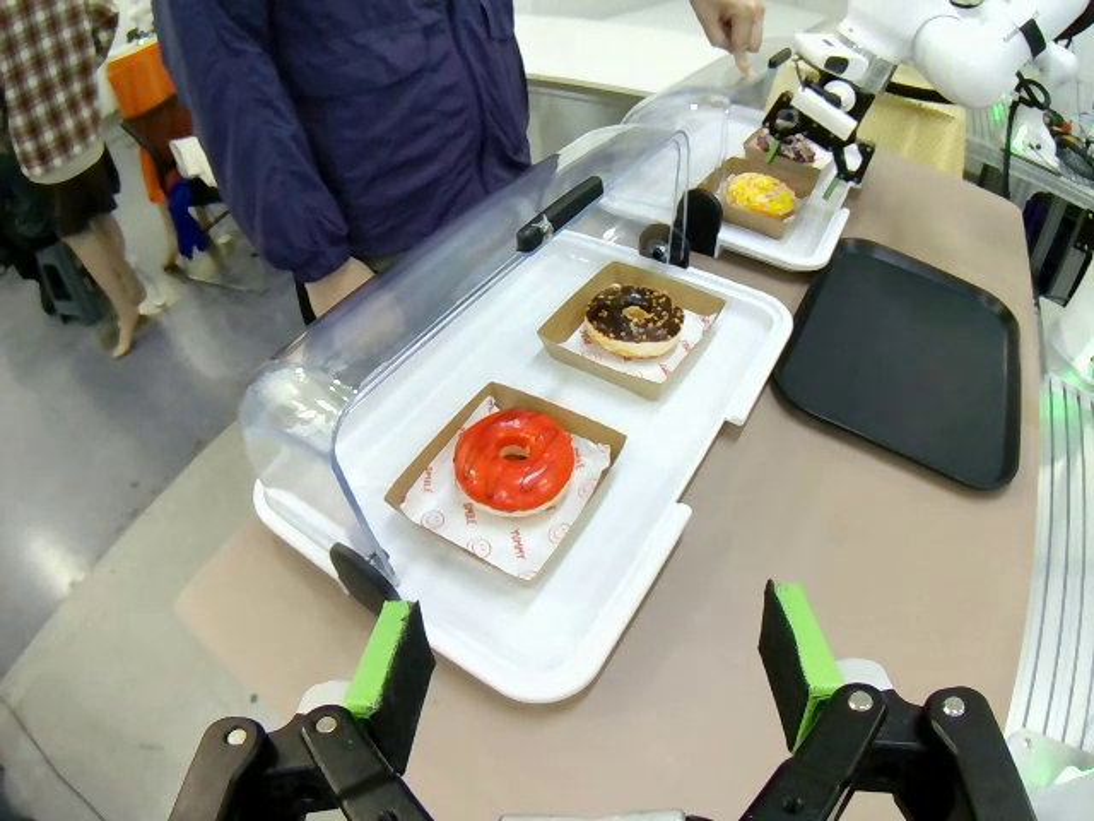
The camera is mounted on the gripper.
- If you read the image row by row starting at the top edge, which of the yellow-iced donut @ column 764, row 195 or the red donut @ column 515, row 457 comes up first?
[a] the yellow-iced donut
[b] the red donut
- a
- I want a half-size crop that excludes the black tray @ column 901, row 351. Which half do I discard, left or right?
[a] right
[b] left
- a
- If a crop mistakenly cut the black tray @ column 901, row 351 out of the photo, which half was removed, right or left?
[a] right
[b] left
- a
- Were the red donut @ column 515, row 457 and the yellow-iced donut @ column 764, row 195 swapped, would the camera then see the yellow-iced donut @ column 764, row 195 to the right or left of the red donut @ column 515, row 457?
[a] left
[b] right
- a
